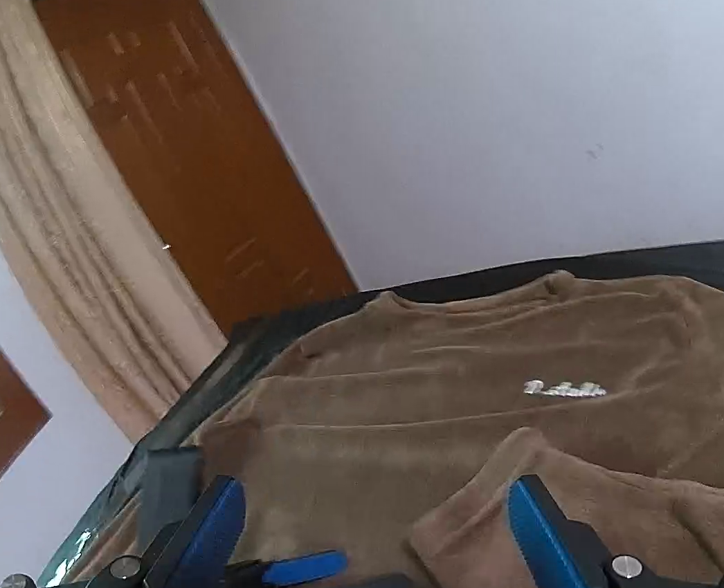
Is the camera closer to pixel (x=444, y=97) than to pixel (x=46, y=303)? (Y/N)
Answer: N.
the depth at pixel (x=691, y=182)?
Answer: Approx. 112.2cm.
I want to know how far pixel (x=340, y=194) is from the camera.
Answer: Approx. 183.9cm.
